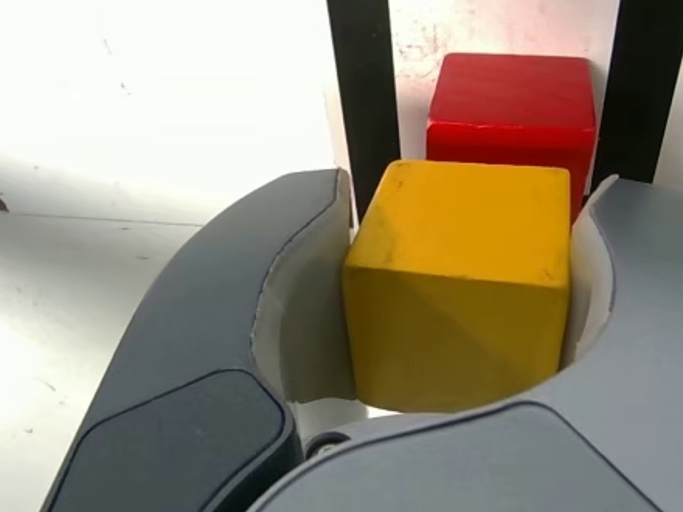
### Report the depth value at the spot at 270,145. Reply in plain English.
The depth of the spot at 270,145 is 21.1cm.

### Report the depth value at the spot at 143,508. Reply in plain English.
The depth of the spot at 143,508 is 6.4cm.

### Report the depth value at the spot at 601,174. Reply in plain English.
The depth of the spot at 601,174 is 18.9cm.

